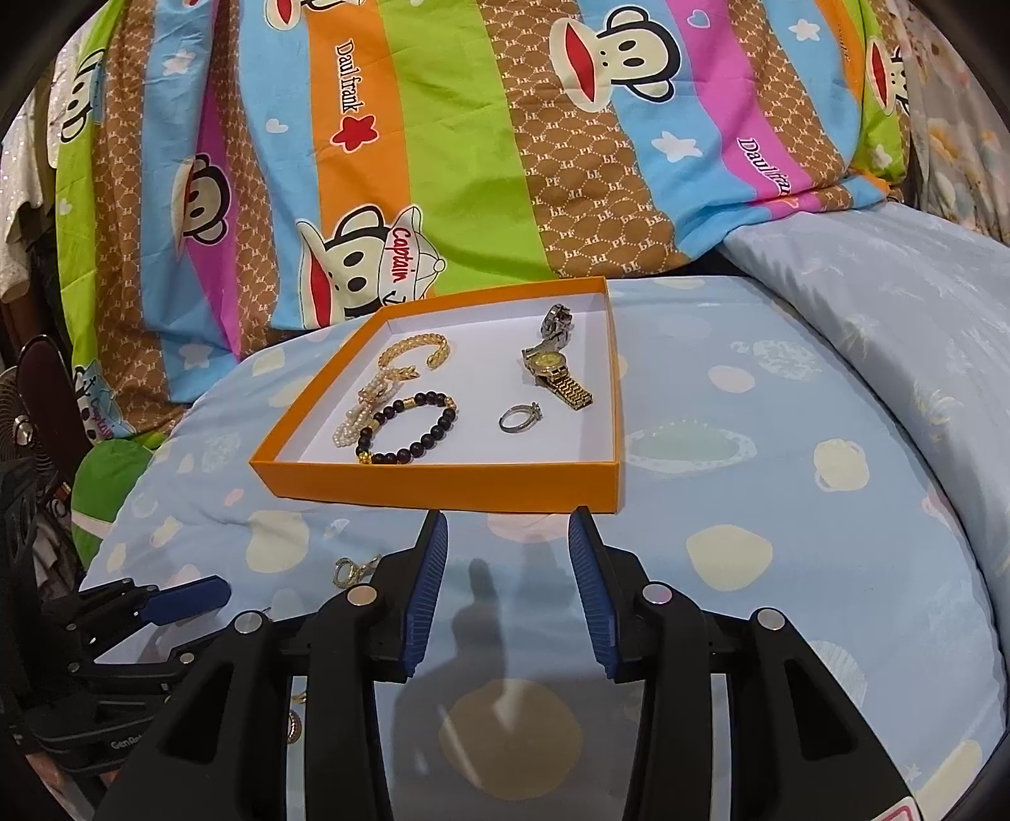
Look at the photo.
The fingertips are 32 mm off the bed.
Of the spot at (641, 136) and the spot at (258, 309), the spot at (641, 136) is higher.
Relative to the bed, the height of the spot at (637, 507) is 0 mm.
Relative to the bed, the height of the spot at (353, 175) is 169 mm.
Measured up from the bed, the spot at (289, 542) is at 0 mm.
